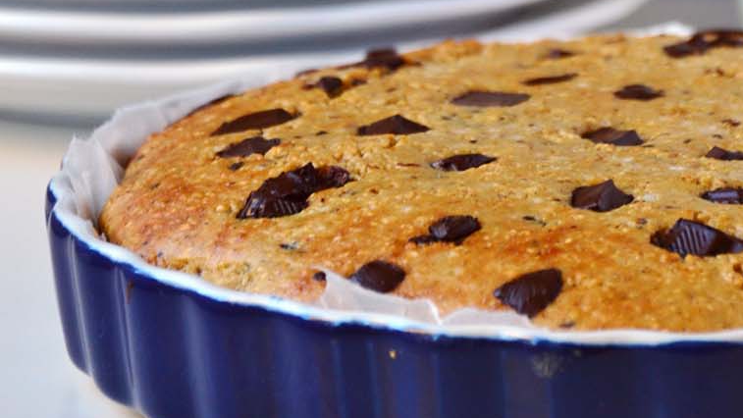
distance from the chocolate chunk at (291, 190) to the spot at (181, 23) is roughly 12.9 centimeters
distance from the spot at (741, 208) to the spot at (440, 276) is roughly 5.4 centimeters
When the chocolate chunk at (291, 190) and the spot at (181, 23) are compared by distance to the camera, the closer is the chocolate chunk at (291, 190).
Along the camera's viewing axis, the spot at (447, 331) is 46.4 centimeters out.
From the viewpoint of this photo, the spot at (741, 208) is 49.3 centimeters away.
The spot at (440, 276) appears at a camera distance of 47.7 centimeters.
